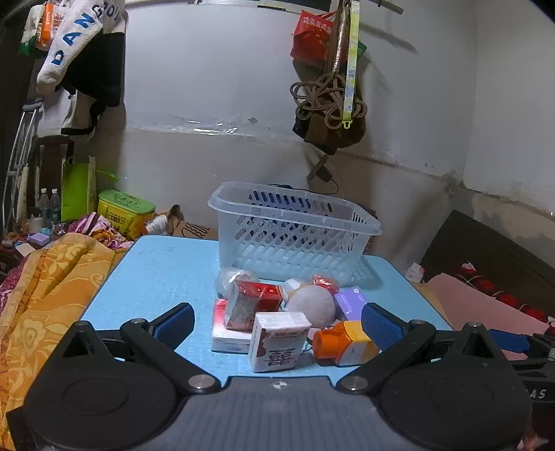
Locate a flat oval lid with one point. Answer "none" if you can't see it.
none
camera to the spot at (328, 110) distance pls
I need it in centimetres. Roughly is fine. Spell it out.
eighty-two centimetres
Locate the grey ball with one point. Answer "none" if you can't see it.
(312, 305)
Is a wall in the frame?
yes
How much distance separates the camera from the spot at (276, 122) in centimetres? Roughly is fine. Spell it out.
one hundred five centimetres
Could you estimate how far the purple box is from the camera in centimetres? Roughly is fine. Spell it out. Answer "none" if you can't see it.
thirty-three centimetres
